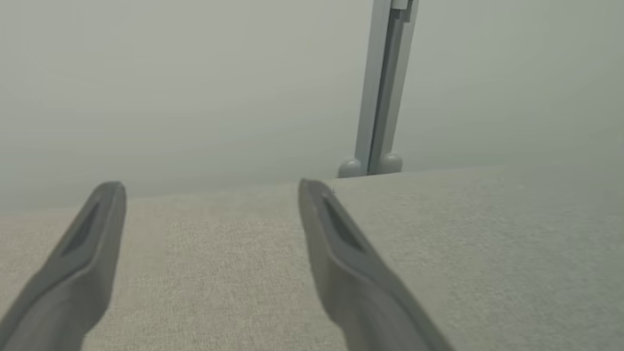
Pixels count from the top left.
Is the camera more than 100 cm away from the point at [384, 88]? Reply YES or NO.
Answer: NO
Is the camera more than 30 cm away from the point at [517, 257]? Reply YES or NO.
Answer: YES
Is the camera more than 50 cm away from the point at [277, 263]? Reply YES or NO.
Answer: NO
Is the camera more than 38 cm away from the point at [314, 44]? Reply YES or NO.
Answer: YES
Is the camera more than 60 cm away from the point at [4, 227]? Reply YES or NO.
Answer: NO
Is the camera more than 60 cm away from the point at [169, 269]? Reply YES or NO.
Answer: NO
